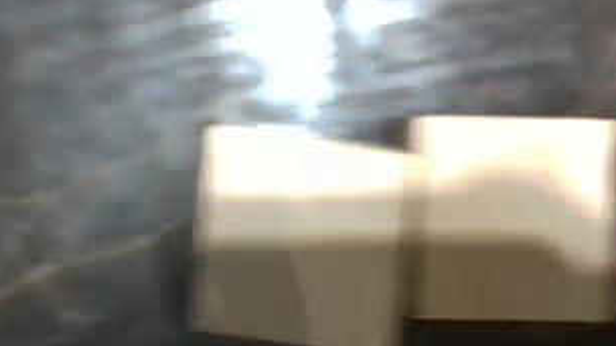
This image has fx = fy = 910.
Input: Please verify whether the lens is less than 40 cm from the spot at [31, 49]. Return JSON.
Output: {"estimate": true}
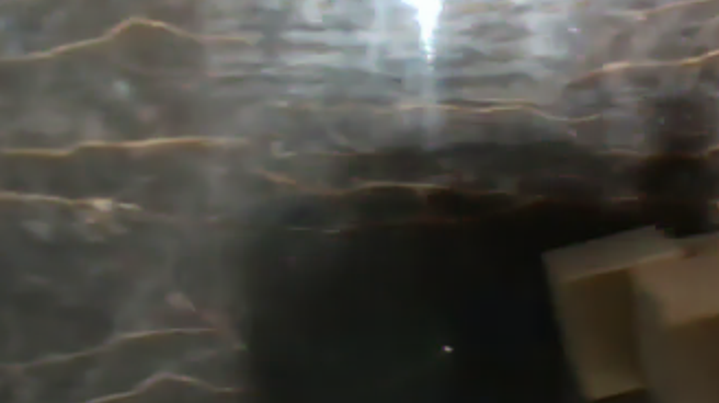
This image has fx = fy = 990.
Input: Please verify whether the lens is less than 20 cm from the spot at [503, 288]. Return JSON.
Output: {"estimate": false}
